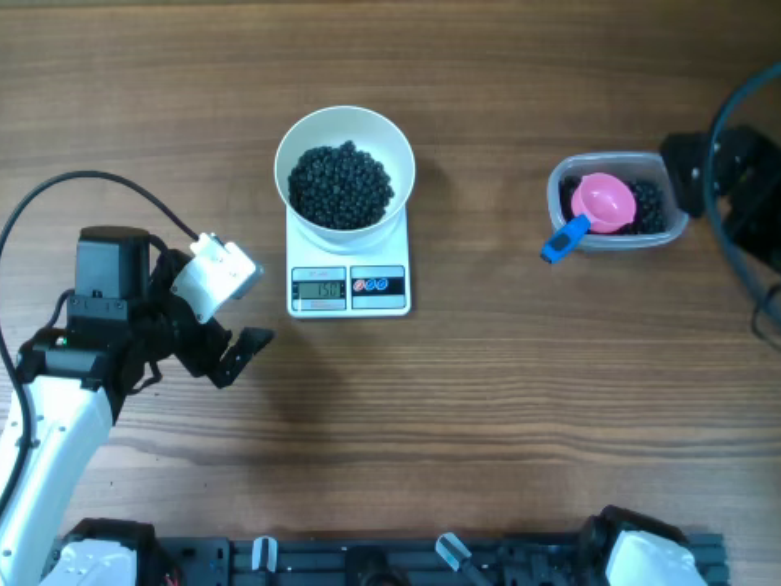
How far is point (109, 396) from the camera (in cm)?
56.3
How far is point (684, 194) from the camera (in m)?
0.51
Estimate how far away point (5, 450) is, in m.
0.50
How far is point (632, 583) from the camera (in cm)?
62.7
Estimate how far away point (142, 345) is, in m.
0.61
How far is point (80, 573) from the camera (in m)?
0.61
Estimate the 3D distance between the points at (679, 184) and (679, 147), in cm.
4.2
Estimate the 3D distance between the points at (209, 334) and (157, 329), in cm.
5.9
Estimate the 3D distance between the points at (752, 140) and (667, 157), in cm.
7.4
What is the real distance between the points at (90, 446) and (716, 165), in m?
0.48
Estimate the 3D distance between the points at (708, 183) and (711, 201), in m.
0.02
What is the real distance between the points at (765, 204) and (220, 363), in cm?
48.4
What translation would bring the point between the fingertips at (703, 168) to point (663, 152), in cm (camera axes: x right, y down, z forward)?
-4.4, -0.7, -2.8
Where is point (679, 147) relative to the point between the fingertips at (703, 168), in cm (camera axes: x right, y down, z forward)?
-3.7, -0.9, -3.7
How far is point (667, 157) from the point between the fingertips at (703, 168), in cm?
5.6
